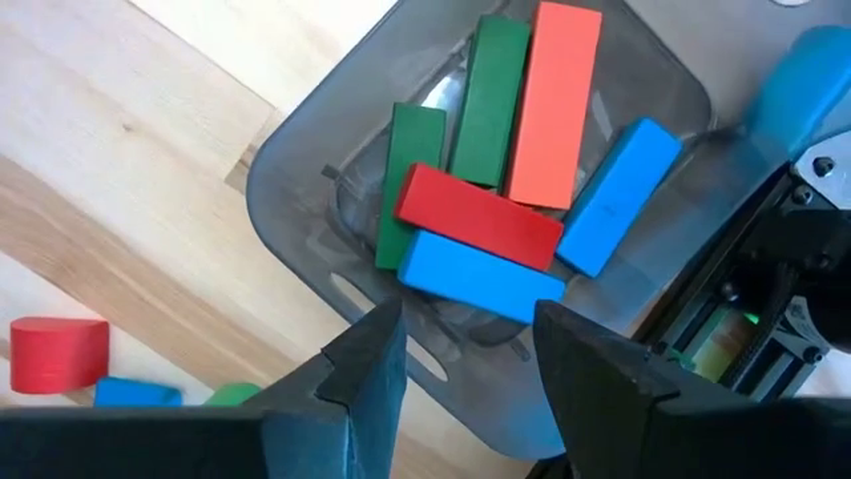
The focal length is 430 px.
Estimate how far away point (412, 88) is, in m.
0.209
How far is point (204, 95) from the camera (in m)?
0.204
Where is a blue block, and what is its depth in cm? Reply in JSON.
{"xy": [447, 268], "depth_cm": 18.6}
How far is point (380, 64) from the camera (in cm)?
20.7
